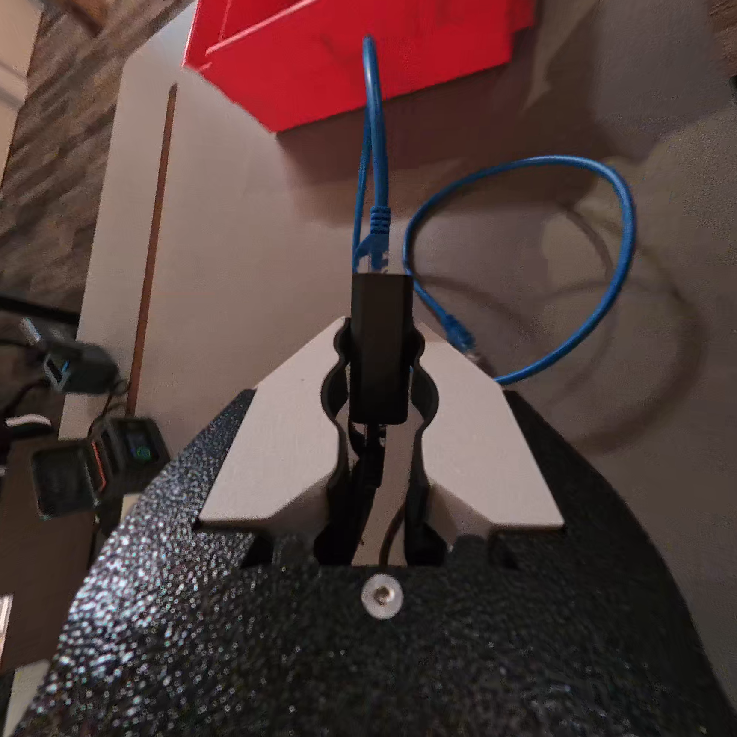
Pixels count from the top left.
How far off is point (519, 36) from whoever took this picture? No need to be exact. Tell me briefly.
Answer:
Estimated at 11 in.
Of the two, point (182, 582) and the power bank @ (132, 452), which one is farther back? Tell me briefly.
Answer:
The power bank @ (132, 452) is more distant.
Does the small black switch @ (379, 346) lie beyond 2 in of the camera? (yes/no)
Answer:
Yes
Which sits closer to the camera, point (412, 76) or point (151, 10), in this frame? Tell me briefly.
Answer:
Pretty sure it's point (412, 76).
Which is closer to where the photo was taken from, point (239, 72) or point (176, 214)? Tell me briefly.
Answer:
Point (239, 72).
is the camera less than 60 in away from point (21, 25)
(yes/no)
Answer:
No
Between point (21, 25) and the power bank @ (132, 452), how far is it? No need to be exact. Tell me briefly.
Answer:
Roughly 208 in in a straight line.
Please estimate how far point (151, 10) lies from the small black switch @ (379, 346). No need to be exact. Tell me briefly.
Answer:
About 135 in, straight-line.
